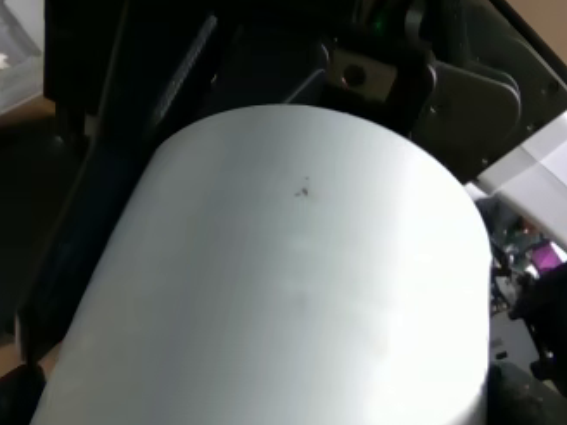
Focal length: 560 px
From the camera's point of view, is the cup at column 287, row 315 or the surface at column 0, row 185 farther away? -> I'd go with the surface at column 0, row 185.
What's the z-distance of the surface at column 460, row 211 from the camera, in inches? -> It's roughly 4.0 inches from the lens.
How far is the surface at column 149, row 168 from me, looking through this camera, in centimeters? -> Roughly 10.1 centimeters.
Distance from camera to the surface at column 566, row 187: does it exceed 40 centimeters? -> No
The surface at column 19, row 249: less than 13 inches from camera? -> No
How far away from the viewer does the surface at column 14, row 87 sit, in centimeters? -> 58.8 centimeters from the camera.
